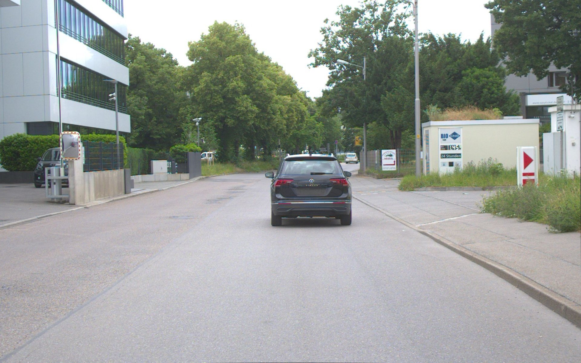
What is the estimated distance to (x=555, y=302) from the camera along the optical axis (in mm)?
10269

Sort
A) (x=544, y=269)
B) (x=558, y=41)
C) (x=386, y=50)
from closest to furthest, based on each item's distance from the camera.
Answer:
(x=544, y=269) → (x=558, y=41) → (x=386, y=50)

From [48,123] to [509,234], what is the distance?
3923cm

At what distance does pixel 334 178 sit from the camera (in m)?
22.1

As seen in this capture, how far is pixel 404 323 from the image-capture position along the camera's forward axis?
958cm

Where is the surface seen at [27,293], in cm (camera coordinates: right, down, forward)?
(-305, 135, 1211)

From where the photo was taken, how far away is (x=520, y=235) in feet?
57.6

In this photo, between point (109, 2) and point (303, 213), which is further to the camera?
point (109, 2)

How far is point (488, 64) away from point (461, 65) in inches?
64.2

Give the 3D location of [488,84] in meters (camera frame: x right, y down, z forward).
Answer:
(11.97, -5.52, 61.92)

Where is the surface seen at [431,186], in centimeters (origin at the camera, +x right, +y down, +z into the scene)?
(576, 33, 4172)

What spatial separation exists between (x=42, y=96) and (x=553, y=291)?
150 feet

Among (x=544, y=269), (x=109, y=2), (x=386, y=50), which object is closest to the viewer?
(x=544, y=269)

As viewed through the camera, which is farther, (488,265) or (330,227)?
(330,227)

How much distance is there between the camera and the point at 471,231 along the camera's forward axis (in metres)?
19.4

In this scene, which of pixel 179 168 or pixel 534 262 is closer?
pixel 534 262

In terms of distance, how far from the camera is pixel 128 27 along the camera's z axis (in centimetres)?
7543

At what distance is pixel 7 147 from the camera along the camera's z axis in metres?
54.3

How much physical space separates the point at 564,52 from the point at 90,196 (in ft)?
85.0

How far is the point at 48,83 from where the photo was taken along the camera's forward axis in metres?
53.3

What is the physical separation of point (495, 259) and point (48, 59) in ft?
139

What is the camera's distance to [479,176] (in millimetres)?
41057

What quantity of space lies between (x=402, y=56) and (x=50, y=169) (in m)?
37.8
